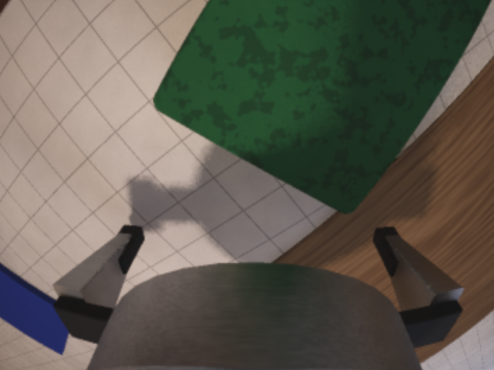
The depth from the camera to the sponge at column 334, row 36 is 0.068 m.
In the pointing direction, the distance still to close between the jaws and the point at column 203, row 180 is 0.008 m.
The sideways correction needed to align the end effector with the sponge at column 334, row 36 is 0.019 m to the right.
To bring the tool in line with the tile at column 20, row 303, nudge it left.
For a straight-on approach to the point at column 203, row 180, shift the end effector 0.023 m to the left and 0.025 m up.
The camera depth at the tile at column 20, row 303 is 0.145 m.
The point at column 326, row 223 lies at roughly 0.134 m from the camera.
